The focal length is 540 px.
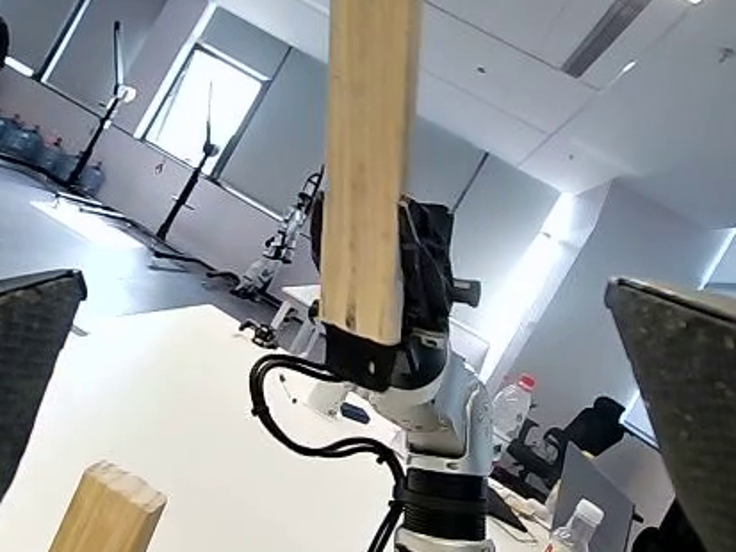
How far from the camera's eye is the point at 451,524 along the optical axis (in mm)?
373

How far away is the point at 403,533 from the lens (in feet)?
1.248

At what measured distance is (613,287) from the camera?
0.288ft

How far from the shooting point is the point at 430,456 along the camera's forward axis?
0.385 metres

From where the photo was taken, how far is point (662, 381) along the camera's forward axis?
0.076m

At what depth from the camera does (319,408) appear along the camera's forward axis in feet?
3.620

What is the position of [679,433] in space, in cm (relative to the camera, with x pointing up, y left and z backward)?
(-2.0, -4.0, -7.1)

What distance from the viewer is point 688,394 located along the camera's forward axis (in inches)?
2.77

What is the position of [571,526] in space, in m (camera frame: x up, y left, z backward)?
(-0.405, -0.329, -0.894)

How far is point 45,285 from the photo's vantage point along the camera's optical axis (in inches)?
3.26

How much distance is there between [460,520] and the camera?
1.227 ft
